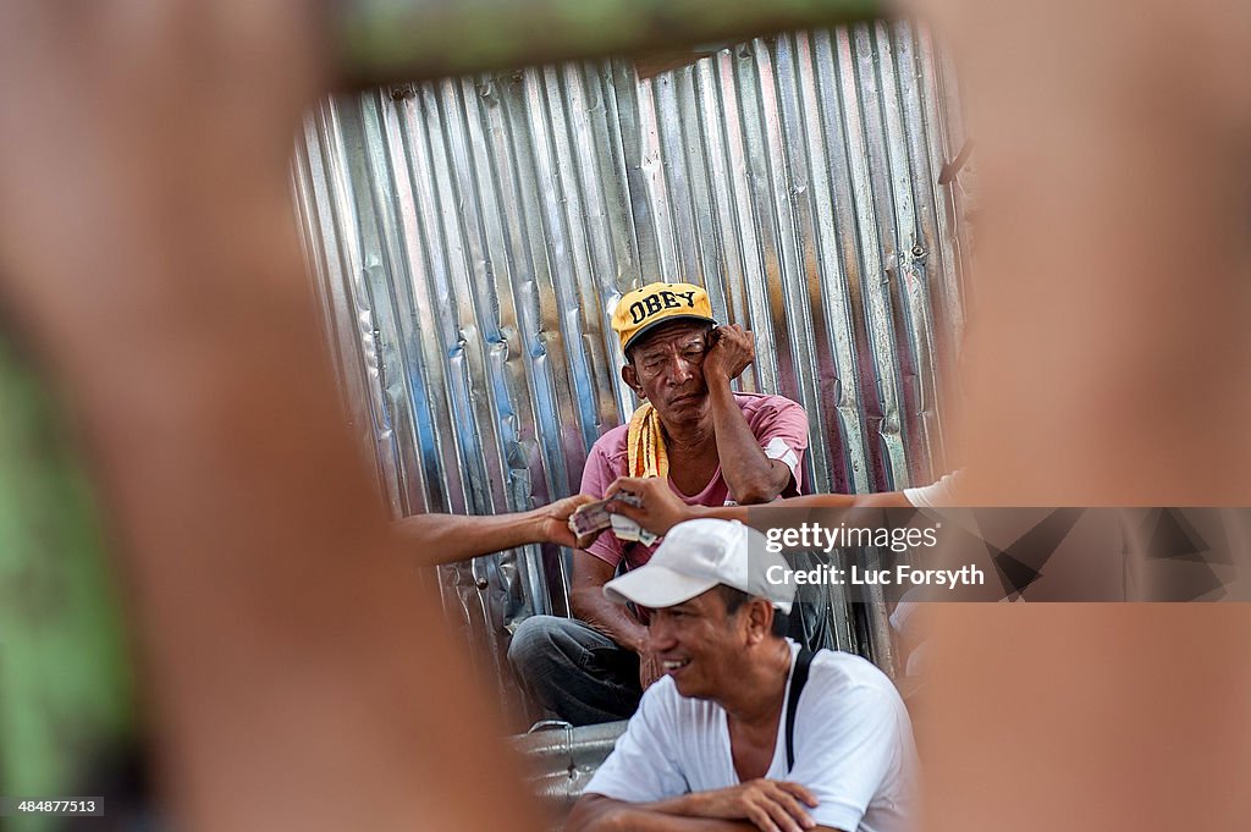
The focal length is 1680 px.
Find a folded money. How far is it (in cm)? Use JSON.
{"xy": [598, 514], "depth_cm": 300.3}
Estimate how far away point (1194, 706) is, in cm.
208.5
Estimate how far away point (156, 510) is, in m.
2.261
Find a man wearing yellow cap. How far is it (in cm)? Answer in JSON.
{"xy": [671, 452], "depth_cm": 299.0}
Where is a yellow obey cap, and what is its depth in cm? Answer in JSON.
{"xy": [659, 309], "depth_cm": 302.1}
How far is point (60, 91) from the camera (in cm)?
229.8
